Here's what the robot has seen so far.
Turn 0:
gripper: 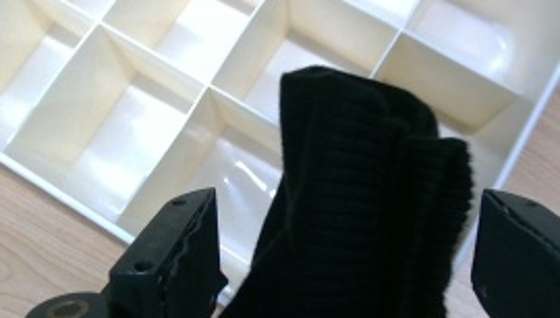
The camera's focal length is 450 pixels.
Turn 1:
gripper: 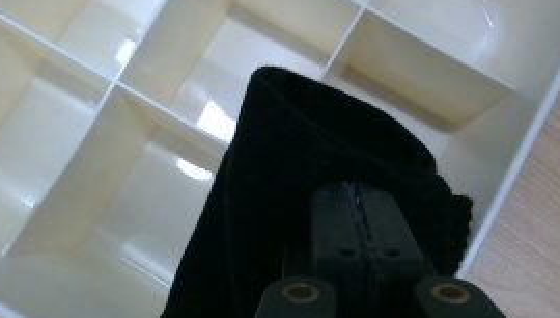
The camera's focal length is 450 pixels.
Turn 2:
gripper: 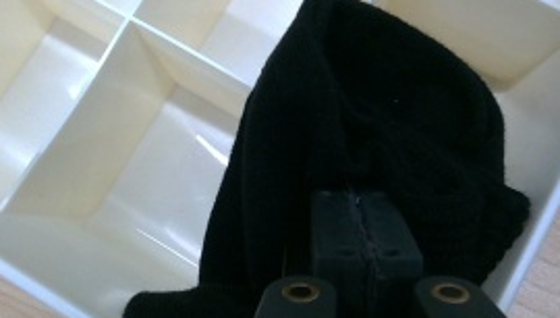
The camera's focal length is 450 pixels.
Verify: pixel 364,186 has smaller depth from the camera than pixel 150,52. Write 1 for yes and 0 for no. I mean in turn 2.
1

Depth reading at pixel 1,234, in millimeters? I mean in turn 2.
108

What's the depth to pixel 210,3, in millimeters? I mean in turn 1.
182

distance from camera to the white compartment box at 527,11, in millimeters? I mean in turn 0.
219

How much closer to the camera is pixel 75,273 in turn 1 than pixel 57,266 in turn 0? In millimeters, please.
63

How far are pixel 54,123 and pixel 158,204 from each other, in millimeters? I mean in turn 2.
52

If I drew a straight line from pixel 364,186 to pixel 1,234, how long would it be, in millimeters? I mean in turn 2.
85

